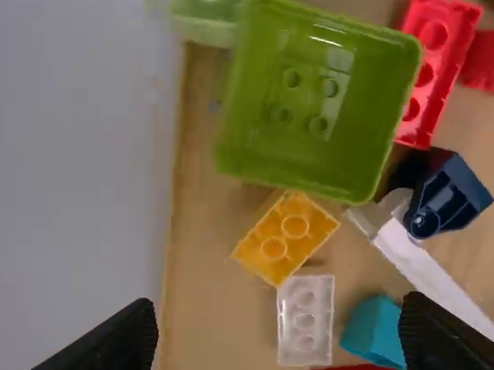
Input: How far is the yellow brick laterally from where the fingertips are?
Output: Right 0.005 m.
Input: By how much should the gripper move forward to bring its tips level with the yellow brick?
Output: About 0.071 m.
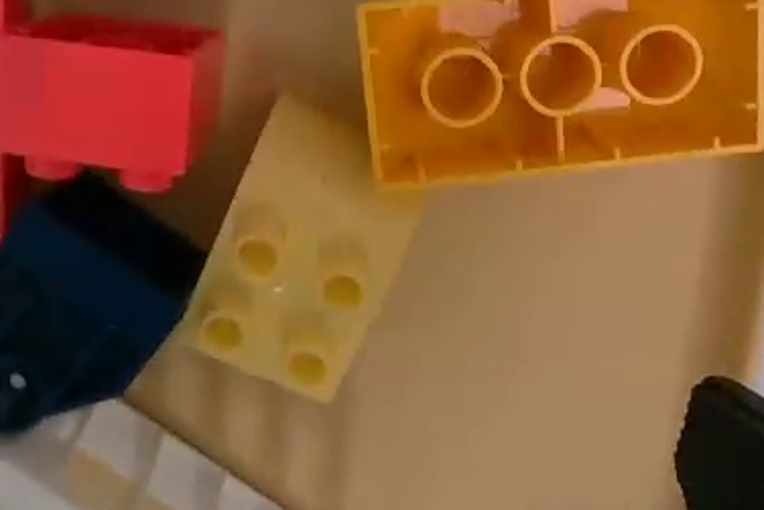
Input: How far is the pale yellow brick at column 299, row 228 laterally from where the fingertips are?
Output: Left 0.004 m.
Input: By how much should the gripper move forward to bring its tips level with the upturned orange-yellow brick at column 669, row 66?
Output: About 0.055 m.
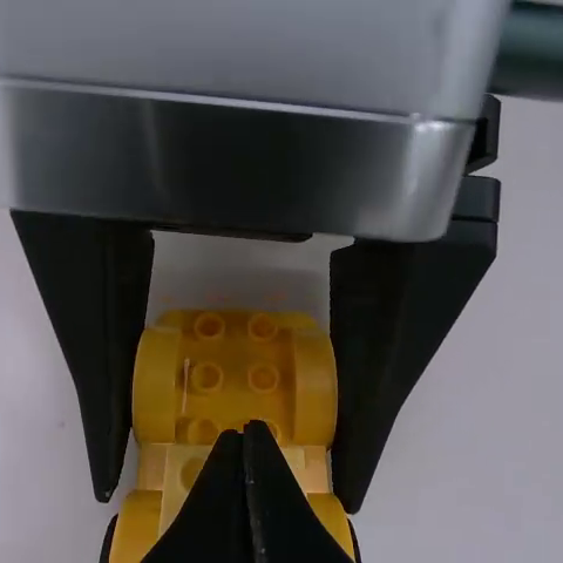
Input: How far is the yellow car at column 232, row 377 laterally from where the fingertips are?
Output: Left 0.003 m.
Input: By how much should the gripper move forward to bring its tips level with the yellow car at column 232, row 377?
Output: About 0.029 m.
